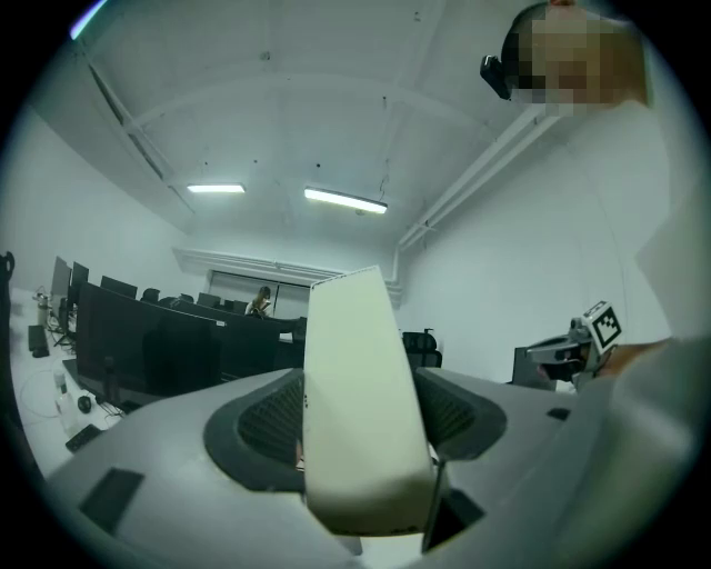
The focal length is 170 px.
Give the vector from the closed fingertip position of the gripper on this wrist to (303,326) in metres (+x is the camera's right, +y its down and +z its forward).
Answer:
(-0.902, 0.629, 2.513)

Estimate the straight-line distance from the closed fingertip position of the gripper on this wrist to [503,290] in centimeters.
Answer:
198.0

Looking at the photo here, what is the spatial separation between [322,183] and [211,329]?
2.99m

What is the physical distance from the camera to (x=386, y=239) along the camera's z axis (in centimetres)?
392.4

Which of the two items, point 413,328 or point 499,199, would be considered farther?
point 413,328

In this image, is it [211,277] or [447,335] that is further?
[211,277]

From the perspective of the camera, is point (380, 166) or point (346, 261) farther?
point (346, 261)

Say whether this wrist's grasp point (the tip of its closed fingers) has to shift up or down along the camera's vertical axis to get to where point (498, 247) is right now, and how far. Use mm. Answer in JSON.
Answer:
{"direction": "up", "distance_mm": 470}

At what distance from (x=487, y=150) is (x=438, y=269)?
71.92 inches

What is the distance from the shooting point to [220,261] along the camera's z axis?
3221mm

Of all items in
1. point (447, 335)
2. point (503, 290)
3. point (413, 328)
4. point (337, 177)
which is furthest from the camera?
point (413, 328)

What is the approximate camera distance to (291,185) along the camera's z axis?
2.70m

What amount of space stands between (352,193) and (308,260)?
1.68 metres

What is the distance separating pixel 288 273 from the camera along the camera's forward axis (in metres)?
3.57

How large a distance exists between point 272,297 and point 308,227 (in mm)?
1812

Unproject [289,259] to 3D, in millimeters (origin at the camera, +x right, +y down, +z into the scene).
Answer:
(-1520, -554, 3506)

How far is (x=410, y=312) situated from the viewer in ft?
10.71

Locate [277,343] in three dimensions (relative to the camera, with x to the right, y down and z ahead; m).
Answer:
(-0.350, 0.256, 0.656)

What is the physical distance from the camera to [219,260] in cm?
316.9

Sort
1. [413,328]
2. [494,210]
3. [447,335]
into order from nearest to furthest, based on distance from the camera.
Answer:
1. [494,210]
2. [447,335]
3. [413,328]

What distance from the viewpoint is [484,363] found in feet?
4.77

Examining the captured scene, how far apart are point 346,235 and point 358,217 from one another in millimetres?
534

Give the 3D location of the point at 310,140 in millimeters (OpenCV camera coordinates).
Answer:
(-677, -2037, 1883)

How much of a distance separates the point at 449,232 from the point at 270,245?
3.59m

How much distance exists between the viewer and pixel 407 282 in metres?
3.63

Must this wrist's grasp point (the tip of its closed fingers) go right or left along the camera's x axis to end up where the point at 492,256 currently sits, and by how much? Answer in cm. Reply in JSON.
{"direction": "right", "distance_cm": 151.3}

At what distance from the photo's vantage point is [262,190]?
9.305 ft
